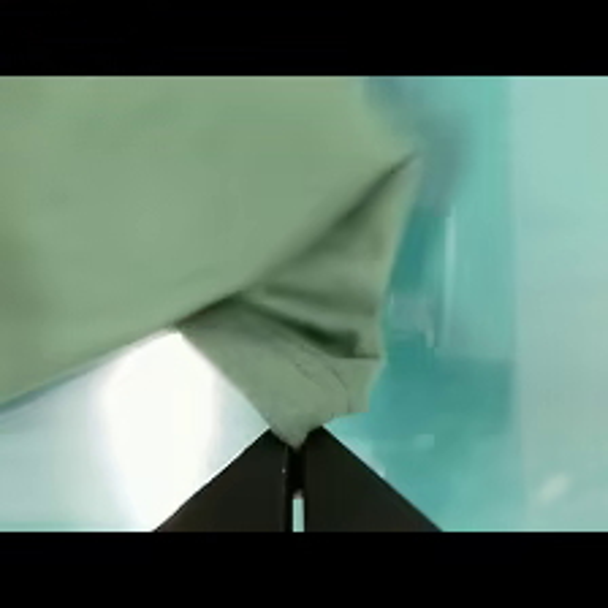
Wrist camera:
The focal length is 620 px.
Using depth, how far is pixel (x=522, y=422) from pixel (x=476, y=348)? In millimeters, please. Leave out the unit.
29
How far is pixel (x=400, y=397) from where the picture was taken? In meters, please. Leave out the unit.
0.214
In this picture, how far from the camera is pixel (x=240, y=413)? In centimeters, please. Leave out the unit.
22.2
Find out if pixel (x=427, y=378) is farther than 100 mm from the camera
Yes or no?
Yes
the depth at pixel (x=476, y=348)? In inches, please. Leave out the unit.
8.2
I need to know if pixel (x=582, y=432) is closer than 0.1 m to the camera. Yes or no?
No
